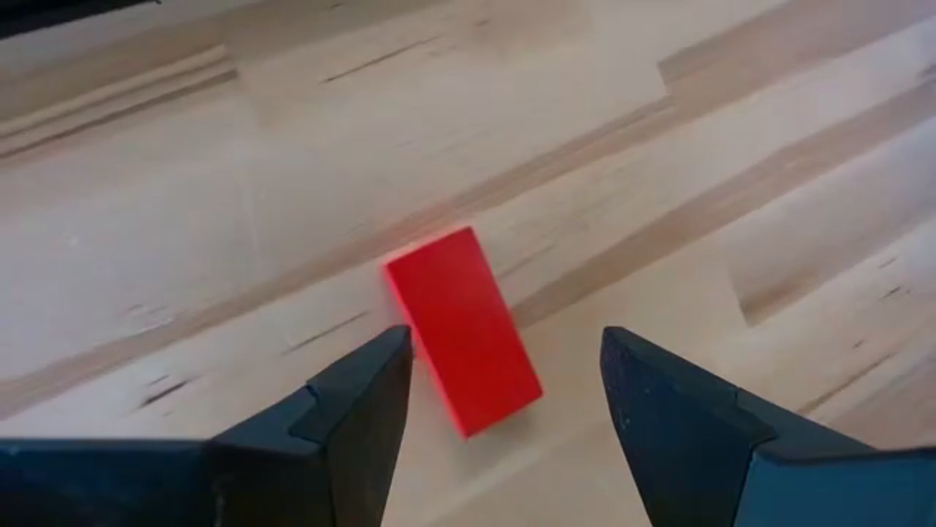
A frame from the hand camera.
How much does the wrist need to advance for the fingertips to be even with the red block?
Estimated 0.034 m.
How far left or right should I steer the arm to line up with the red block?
From here, 0.011 m left.
